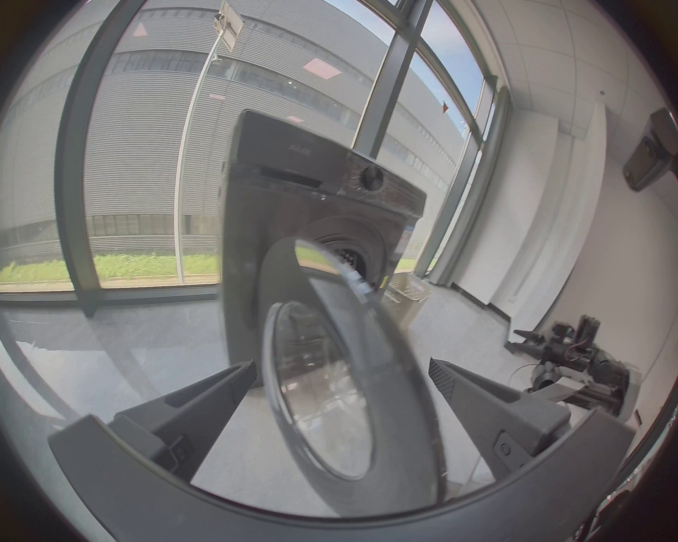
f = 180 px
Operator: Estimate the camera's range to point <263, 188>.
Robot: About 285 mm.
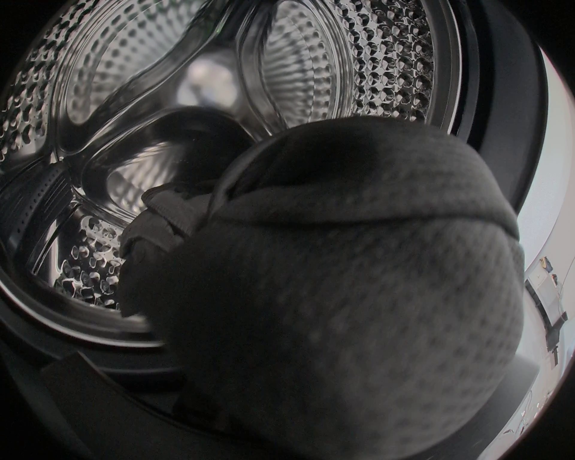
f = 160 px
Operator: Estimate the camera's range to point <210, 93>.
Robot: About 149 mm.
